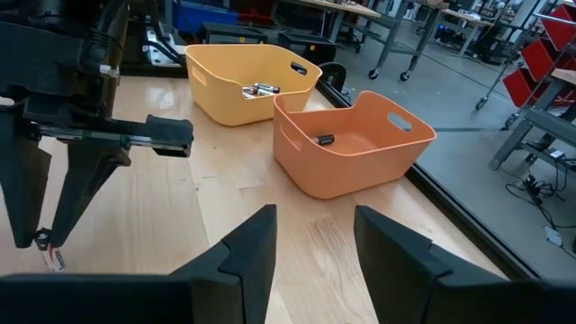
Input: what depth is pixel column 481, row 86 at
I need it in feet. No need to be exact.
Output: I'd estimate 14 ft.
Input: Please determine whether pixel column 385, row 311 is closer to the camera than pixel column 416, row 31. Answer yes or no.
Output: yes
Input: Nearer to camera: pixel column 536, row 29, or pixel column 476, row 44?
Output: Pixel column 536, row 29 is nearer the lens.
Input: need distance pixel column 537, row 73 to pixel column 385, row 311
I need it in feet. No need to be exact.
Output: 13 ft
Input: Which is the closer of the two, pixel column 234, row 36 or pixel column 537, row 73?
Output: The closer one is pixel column 234, row 36.
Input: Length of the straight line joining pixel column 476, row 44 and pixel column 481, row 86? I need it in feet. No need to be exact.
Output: That's roughly 5 ft.
